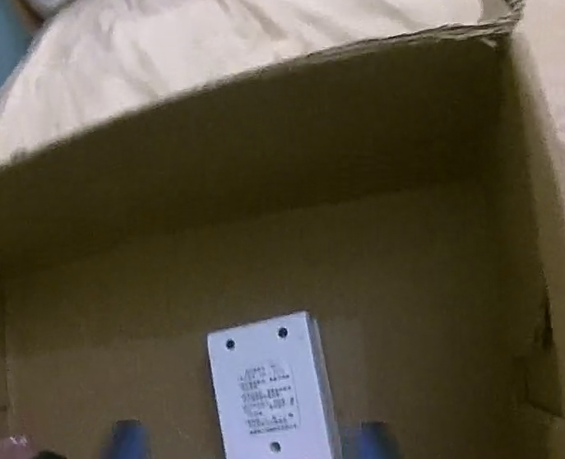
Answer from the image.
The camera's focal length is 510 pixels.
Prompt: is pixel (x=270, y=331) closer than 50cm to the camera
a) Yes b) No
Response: a

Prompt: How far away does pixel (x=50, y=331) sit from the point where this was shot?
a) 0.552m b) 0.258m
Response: b

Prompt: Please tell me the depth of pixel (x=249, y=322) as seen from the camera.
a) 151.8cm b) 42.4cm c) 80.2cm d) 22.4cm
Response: d

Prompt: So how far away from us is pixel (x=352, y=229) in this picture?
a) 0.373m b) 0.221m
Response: b

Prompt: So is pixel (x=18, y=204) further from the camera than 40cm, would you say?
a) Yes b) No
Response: b

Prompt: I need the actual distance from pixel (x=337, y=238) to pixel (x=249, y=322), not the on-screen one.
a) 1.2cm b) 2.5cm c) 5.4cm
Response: c

